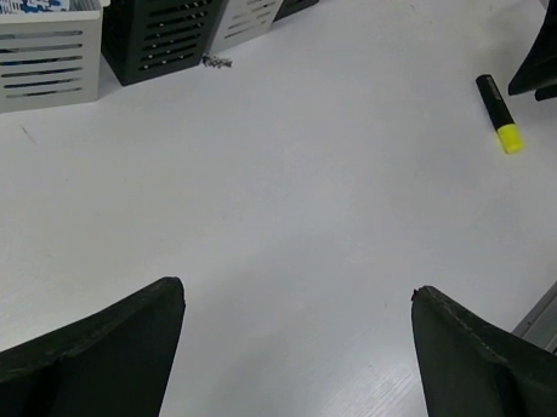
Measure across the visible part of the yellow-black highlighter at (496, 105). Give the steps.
Physical span ≈ 10.3 cm
Edge pixels: (483, 76), (516, 151)
Span in the image = √((516 − 483)² + (151 − 76)²) = 82 px
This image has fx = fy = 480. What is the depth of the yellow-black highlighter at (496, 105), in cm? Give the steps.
Depth = focal length × physical span / span in the image = 480 × 10.3 / 82 = 60.3 cm
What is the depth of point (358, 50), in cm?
52.3
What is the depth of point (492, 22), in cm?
65.0
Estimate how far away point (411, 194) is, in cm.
49.7
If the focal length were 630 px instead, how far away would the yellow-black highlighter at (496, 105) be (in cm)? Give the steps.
Depth = focal length × physical span / span in the image = 630 × 10.3 / 82 = 79.1 cm
